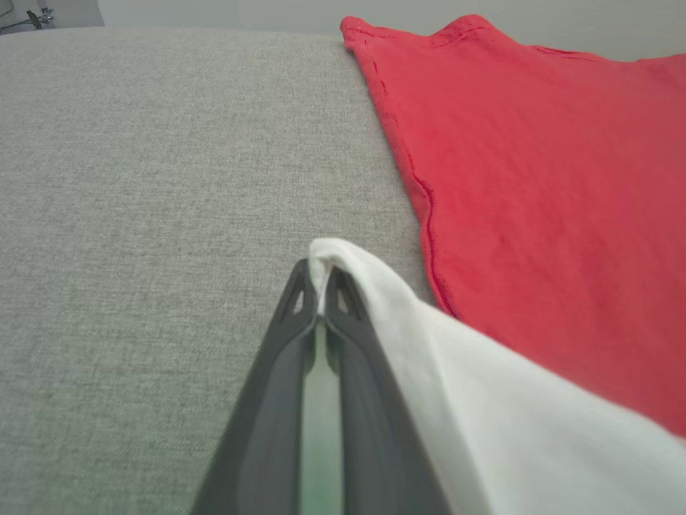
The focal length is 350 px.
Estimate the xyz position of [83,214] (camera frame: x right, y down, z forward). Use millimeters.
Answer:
(-108, -18, 133)

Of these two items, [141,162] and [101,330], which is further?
[141,162]

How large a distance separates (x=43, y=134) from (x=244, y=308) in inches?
5.93

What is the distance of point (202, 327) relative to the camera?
113 mm

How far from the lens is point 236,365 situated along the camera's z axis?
109 mm

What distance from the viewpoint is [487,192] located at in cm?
16.5

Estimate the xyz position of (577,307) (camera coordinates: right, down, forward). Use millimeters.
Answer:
(84, 18, 134)

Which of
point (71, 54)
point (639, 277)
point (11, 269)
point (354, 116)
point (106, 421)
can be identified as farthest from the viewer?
point (71, 54)

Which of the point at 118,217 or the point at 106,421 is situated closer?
the point at 106,421

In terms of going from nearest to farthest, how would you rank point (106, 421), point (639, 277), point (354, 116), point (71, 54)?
point (106, 421), point (639, 277), point (354, 116), point (71, 54)

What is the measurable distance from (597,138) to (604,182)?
41mm

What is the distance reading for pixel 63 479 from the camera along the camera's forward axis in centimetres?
8.6

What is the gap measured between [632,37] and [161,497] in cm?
71.8

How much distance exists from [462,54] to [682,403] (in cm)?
24.1

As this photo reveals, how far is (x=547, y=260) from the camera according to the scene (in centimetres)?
14.5

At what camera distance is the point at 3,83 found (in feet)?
0.621

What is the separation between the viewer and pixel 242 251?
5.20 inches

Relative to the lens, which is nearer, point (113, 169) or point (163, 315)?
point (163, 315)

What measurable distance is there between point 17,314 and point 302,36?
0.868ft

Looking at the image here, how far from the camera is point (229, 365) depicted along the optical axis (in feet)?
0.356

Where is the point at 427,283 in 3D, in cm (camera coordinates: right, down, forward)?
(3.1, 1.0, 13.4)

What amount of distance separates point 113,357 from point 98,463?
3.0cm

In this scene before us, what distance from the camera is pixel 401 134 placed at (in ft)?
0.588
